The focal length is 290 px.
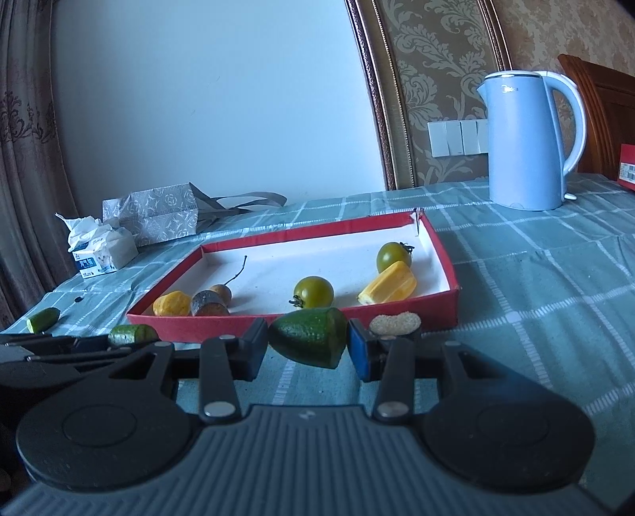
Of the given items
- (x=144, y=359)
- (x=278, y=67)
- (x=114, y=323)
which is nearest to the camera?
(x=144, y=359)

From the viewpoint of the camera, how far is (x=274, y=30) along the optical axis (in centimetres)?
66.0

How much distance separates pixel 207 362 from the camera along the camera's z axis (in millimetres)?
76

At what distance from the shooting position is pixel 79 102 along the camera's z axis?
83.9cm

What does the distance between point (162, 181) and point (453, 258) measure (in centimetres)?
93.0

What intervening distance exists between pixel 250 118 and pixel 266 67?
15.9cm

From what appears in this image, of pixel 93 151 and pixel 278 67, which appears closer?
pixel 278 67

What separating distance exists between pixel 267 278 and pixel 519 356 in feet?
0.914

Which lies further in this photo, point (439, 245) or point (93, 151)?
point (93, 151)

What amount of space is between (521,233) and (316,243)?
0.283m

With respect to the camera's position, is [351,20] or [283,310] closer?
[283,310]

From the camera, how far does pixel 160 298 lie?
11.83 inches

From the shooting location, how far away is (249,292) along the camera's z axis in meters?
0.328

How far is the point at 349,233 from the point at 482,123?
1.778 feet

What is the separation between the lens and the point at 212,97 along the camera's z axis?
2.543ft

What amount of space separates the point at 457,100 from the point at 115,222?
88.3 centimetres

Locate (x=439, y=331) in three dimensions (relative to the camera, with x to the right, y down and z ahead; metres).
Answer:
(0.103, 0.061, 0.205)

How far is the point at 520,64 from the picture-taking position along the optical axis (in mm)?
544

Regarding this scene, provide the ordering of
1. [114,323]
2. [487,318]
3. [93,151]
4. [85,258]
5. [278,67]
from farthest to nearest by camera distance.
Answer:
[93,151], [278,67], [85,258], [114,323], [487,318]

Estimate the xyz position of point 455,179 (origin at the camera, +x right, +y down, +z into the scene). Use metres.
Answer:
(0.387, -0.188, 0.680)

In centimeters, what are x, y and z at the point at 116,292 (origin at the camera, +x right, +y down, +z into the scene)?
(-31.5, 6.6, 41.7)

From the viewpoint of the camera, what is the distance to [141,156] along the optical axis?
2.925 feet

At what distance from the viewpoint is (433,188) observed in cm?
59.7
